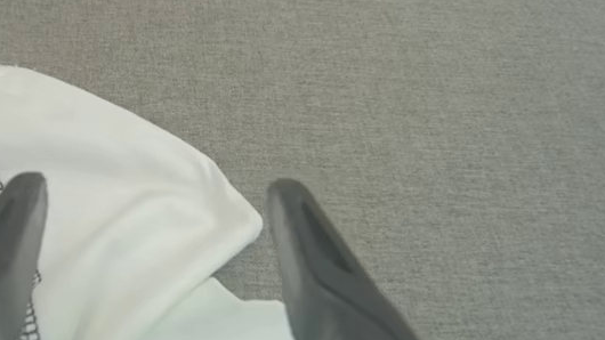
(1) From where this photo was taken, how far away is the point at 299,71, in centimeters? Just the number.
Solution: 23.6
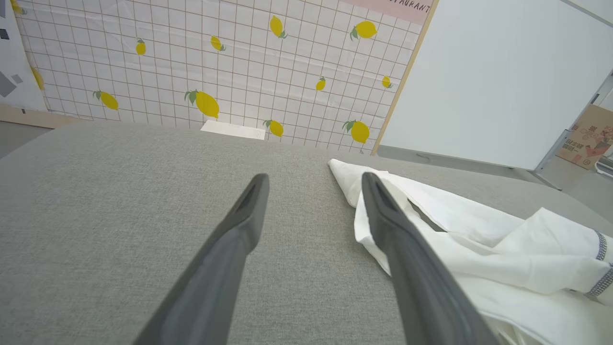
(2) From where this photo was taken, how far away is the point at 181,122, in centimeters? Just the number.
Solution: 83.9
